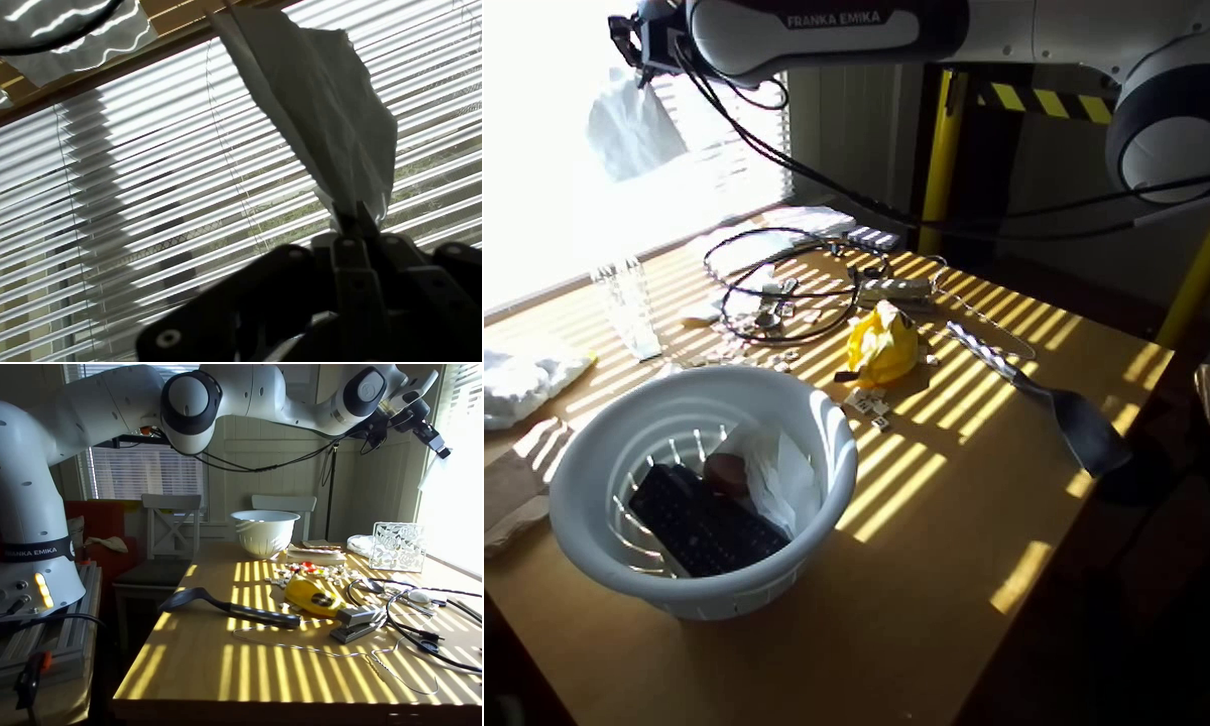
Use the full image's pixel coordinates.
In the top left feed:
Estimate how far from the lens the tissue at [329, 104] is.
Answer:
About 15.5 cm.
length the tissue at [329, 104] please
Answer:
About 9.9 cm.
